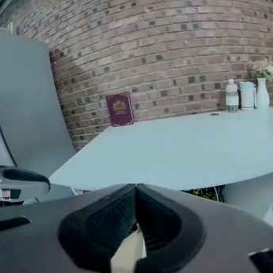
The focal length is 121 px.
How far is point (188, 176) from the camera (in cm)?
27.9
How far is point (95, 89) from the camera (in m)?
0.835
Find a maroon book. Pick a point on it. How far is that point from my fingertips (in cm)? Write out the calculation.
Where the fingertips would meet: pixel (130, 181), depth ≈ 10.7 cm
Maroon book: pixel (119, 109), depth ≈ 80.4 cm
Forward = object depth - fingertip depth = 80.4 - 10.7 = 69.7 cm
Right of the fingertips ≈ -12.0 cm
Down from the fingertips ≈ -15.5 cm
Straight-line distance = √(forward² + right² + down²) = √(69.7² + (-12.0)² + (-15.5)²) = 72.4 cm
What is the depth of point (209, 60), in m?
0.665
